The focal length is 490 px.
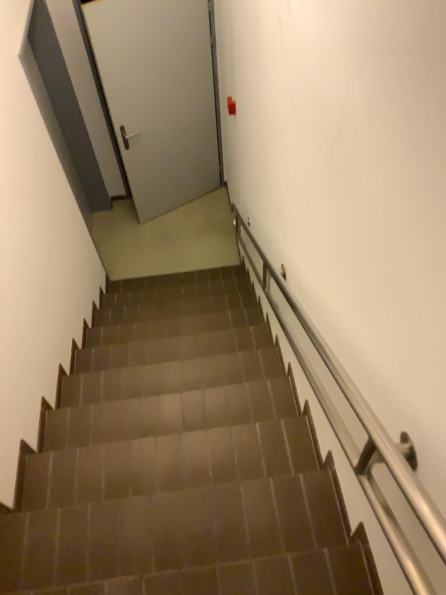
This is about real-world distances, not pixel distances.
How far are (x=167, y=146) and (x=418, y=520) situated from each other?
382 centimetres

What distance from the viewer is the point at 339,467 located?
149cm

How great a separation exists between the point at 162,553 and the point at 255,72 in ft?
6.48

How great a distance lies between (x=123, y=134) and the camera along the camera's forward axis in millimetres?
3965

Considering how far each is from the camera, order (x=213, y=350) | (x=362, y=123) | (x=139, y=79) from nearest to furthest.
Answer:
(x=362, y=123)
(x=213, y=350)
(x=139, y=79)

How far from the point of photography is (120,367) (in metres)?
2.81

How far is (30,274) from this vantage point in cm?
233

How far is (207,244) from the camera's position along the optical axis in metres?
4.51

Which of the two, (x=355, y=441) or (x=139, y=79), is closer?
(x=355, y=441)

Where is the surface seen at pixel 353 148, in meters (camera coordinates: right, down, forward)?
(0.29, -0.31, 1.08)

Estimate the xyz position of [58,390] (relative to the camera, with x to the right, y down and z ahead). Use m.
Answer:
(-0.84, 0.51, 2.51)

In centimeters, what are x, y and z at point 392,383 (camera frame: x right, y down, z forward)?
(35, 19, 101)

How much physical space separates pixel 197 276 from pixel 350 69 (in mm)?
3139

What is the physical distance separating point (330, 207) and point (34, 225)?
5.54ft

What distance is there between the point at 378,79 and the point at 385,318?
0.46 meters

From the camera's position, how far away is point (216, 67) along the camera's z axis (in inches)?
144

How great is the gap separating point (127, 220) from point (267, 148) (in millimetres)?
2810

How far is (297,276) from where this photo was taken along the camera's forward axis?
191 cm

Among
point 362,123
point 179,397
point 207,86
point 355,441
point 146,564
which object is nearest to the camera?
point 362,123

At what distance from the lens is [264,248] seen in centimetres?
276

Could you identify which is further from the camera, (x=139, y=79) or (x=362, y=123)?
(x=139, y=79)

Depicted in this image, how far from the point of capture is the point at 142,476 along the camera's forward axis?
1933 millimetres

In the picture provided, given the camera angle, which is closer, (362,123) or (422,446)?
(422,446)
